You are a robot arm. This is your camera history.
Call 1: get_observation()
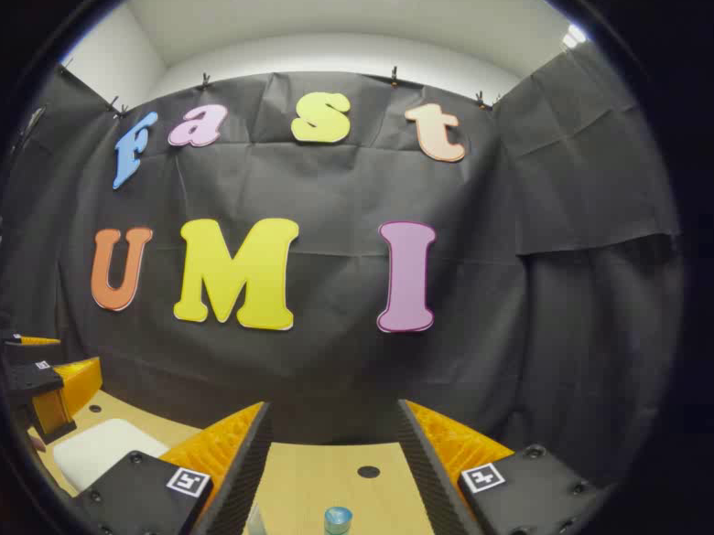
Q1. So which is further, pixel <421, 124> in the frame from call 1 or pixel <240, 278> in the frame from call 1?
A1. pixel <421, 124> in the frame from call 1

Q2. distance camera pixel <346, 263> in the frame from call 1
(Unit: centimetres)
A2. 76.9 centimeters

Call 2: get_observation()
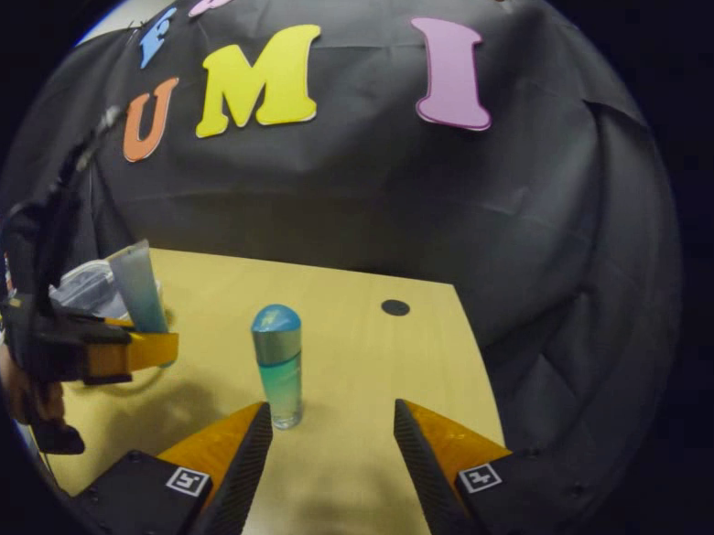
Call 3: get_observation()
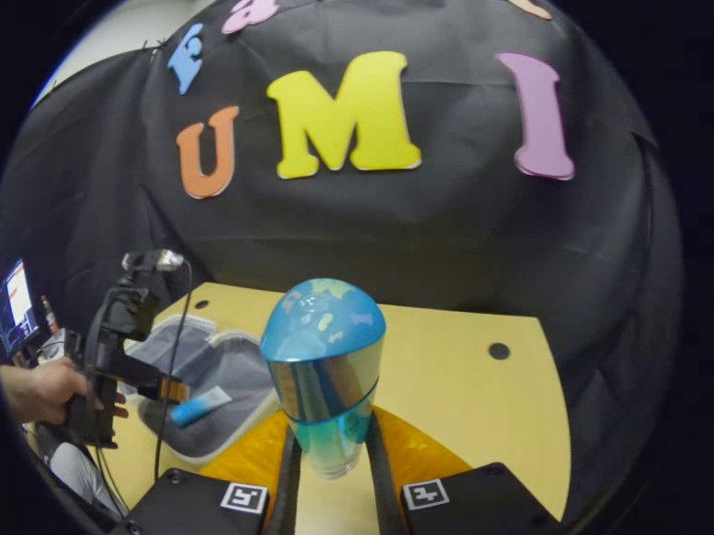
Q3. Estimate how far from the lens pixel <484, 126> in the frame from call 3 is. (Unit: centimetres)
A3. 54.3 centimeters

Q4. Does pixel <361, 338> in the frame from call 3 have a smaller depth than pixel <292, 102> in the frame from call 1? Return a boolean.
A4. true

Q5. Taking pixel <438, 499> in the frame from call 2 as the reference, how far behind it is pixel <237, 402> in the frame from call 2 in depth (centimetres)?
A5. 23.1 centimeters

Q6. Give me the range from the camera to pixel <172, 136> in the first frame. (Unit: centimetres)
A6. 77.8 centimeters

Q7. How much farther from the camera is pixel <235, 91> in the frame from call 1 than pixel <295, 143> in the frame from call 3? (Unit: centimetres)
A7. 15.0 centimeters

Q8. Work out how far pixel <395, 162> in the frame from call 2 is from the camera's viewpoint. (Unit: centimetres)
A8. 62.5 centimeters

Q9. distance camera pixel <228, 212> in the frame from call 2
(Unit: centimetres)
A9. 70.1 centimeters

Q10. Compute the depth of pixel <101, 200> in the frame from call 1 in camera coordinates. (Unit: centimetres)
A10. 75.0 centimeters

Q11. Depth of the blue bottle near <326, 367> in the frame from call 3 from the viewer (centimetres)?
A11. 7.5 centimeters

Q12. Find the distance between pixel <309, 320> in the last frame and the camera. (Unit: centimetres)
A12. 8.0 centimeters

